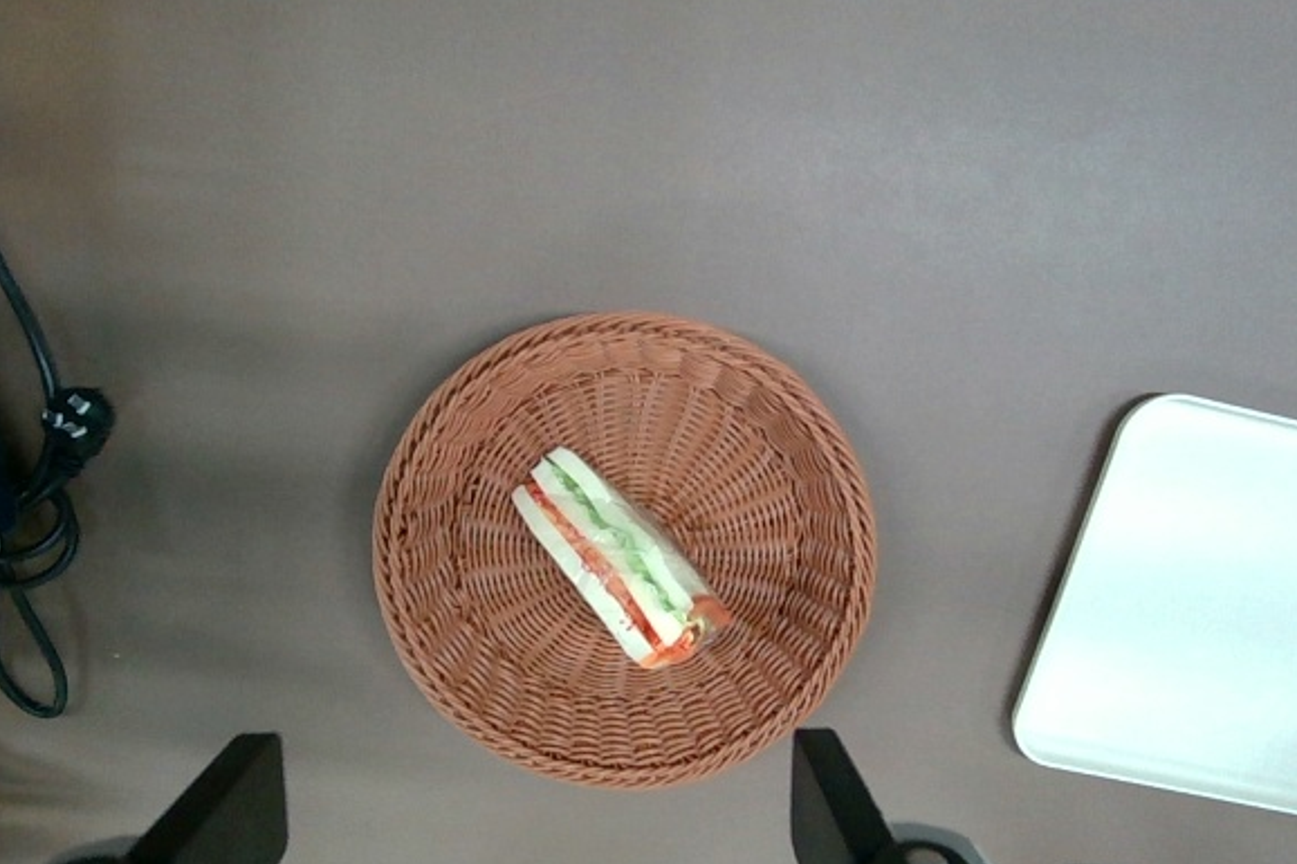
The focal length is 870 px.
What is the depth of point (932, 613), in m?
0.578
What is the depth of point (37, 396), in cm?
53.3
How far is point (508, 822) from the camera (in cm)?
61.3
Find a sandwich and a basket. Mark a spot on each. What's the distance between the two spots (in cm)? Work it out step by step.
Sandwich: at (615, 559), depth ~ 46.8 cm
Basket: at (488, 647), depth ~ 55.9 cm
Offset in the image plane ~ 10.9 cm
Depth offset = 55.9 - 46.8 = 9.1 cm
Straight-line distance = sqrt(offset in the image plane**2 + depth offset**2) = sqrt(10.9**2 + 9.1**2) = 14.2 cm
